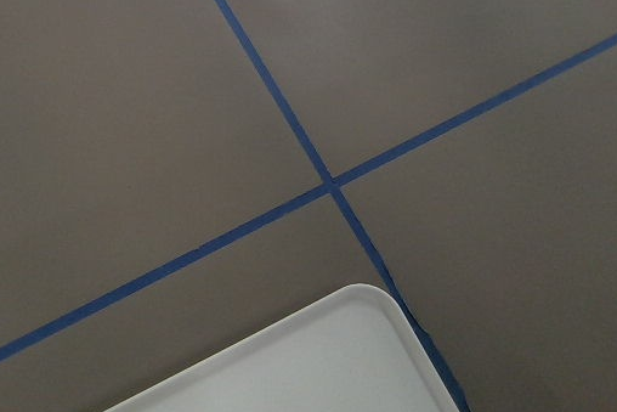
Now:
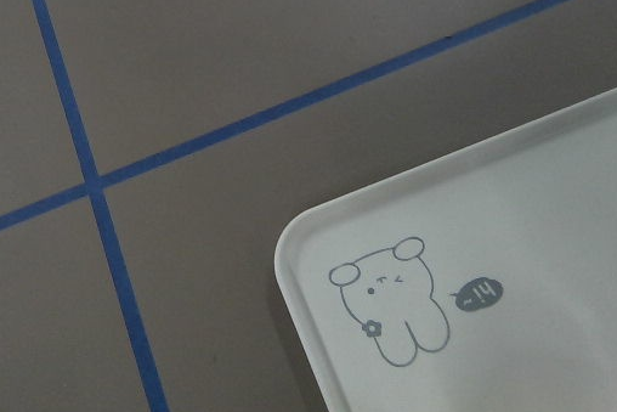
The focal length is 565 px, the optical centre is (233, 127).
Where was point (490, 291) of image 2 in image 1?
out of view
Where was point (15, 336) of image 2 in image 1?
out of view
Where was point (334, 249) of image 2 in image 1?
out of view
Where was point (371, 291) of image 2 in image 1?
out of view
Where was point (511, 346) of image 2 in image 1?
out of view
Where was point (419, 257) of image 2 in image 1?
out of view
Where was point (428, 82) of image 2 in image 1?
[175, 295]
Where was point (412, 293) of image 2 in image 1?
out of view
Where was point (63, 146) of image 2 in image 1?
out of view
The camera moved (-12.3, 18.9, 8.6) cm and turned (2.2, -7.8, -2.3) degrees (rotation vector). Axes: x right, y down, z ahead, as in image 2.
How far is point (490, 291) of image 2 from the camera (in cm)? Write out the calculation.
In image 1: out of view, so can't triangulate
Depth by eye ≈ 32.1 cm
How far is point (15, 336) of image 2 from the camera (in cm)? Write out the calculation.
In image 1: out of view, so can't triangulate
Depth by eye ≈ 33.9 cm
